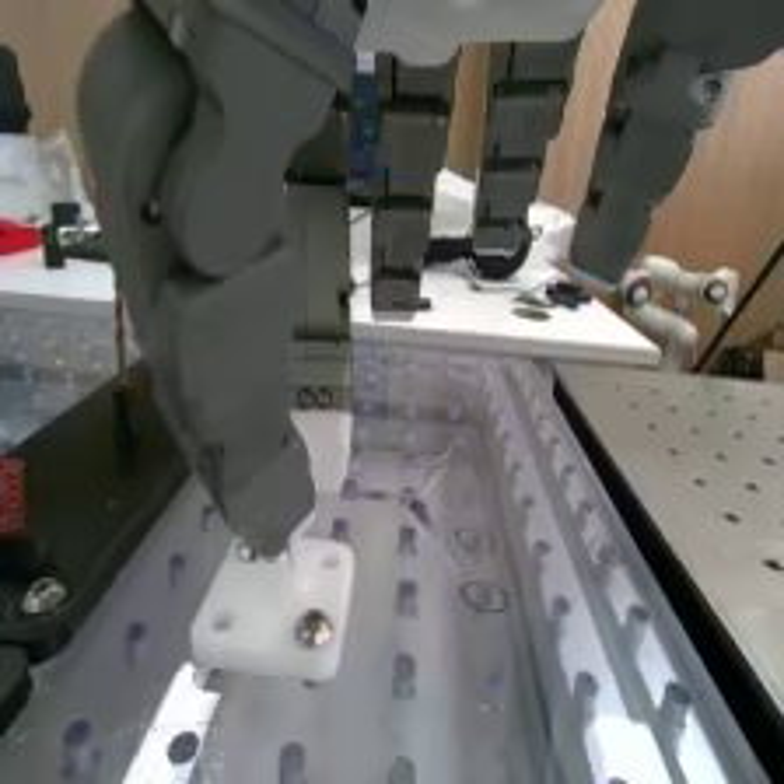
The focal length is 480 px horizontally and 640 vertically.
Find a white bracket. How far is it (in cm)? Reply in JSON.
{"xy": [281, 614], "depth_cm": 13.2}
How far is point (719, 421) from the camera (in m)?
0.28
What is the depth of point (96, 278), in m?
0.72
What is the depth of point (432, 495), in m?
0.20
